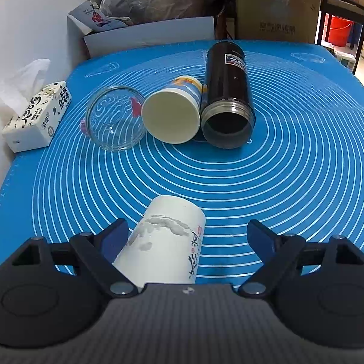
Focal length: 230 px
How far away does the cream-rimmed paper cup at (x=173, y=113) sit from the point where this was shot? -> The distance from the camera to the cream-rimmed paper cup at (x=173, y=113) is 25.5 centimetres.
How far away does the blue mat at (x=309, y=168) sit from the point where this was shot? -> The distance from the camera to the blue mat at (x=309, y=168) is 24.3 centimetres.
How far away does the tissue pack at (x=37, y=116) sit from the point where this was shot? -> The distance from the camera to the tissue pack at (x=37, y=116) is 28.8 centimetres.
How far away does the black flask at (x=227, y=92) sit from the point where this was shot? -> The distance from the camera to the black flask at (x=227, y=92) is 24.5 centimetres.
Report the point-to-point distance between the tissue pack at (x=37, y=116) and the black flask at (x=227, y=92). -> The actual distance between the tissue pack at (x=37, y=116) and the black flask at (x=227, y=92) is close to 28.3 centimetres.
